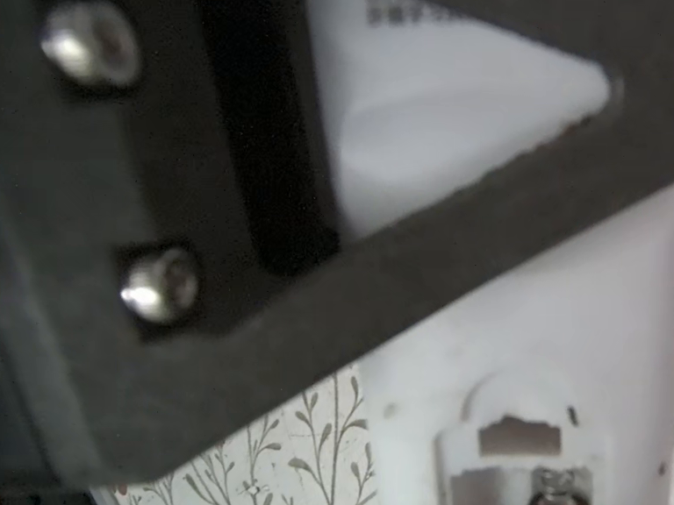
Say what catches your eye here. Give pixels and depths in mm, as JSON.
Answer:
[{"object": "white remote control", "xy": [615, 342], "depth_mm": 71}]

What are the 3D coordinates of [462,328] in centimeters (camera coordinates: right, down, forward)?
(1.7, 0.9, 7.7)

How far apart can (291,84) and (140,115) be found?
2.2 centimetres

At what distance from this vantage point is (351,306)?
0.220 feet

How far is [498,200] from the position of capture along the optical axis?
63mm

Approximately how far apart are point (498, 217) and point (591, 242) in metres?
0.014

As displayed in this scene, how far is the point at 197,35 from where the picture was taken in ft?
0.232

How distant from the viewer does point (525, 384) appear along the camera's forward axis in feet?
0.253

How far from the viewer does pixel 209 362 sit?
68mm

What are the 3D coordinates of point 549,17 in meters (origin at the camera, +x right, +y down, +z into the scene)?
(0.021, -0.022, 0.058)

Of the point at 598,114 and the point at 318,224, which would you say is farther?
the point at 318,224

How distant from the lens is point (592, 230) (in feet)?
0.223

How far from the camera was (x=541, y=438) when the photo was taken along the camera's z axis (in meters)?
0.081

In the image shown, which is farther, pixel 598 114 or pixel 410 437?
pixel 410 437

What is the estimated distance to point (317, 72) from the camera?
7.8 centimetres

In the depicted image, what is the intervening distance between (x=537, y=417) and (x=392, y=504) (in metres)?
0.027
